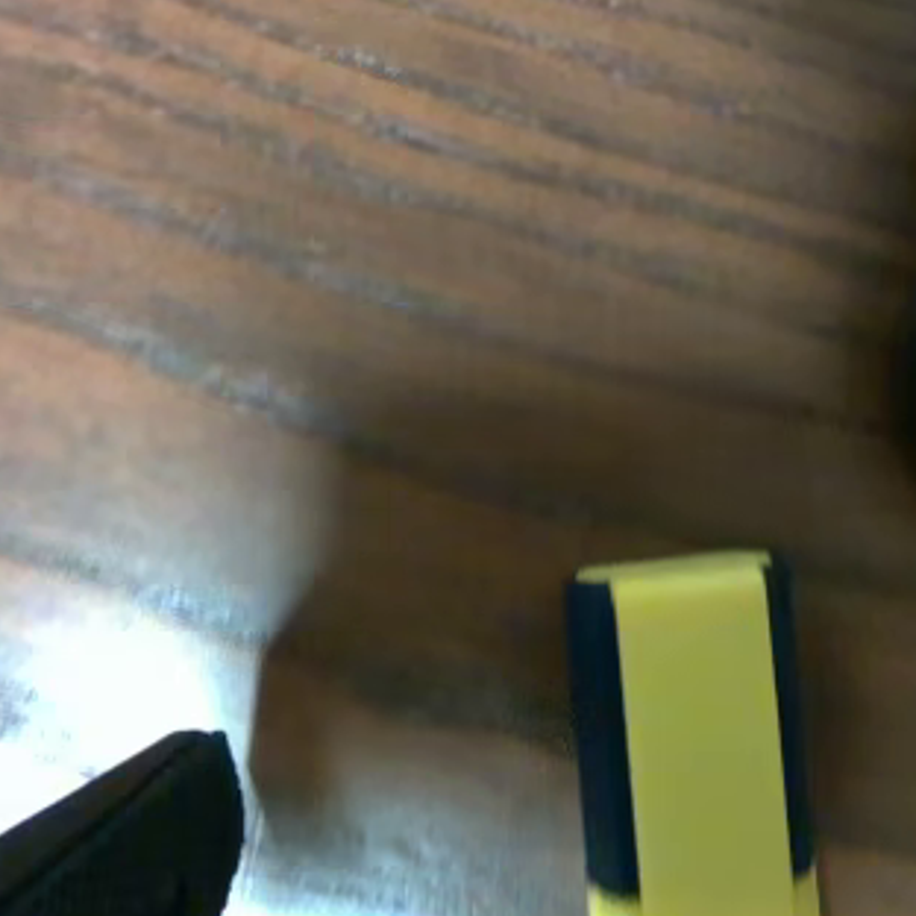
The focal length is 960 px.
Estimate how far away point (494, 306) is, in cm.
10.9
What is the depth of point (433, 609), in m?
0.110
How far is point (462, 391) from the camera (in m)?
0.109
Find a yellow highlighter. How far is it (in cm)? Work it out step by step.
Location: (685, 656)
Edges: (582, 782), (801, 765)
Size in the image = √((801 − 582)² + (782 − 765)²) = 220 px
Physical size ≈ 2.3 cm
Depth = focal length × physical size / size in the image = 960 × 2.3 / 220 = 10.0 cm
